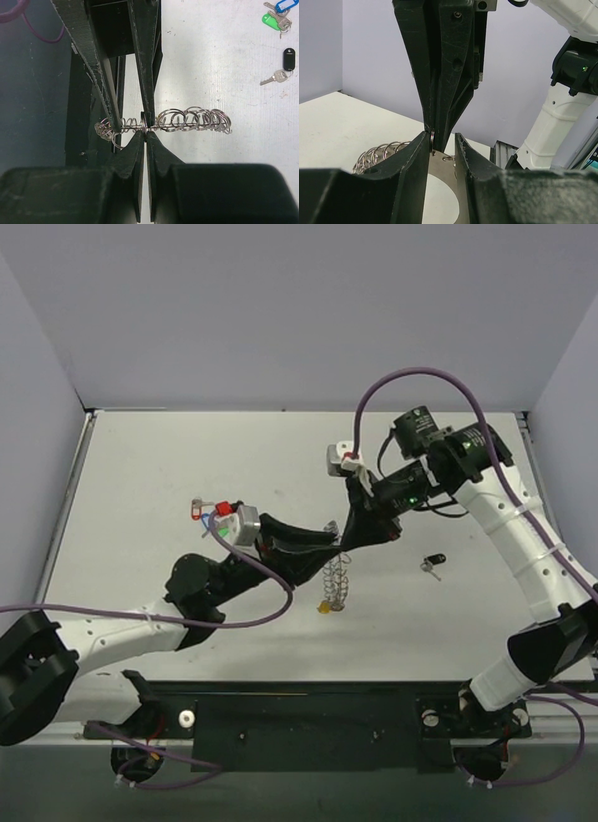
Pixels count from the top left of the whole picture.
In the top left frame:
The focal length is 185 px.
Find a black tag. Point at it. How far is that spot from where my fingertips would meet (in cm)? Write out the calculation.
Where the fingertips would meet: pixel (144, 134), depth ≈ 14.9 cm
Black tag: pixel (289, 58), depth ≈ 37.4 cm
Forward = object depth - fingertip depth = 37.4 - 14.9 = 22.5 cm
Right of the fingertips ≈ 29.2 cm
Down from the fingertips ≈ -12.6 cm
Distance = sqrt(forward^2 + right^2 + down^2) = sqrt(22.5^2 + 29.2^2 + (-12.6)^2) = 39.0 cm
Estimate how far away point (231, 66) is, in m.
0.40
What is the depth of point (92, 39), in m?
0.11
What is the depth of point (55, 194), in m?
0.03
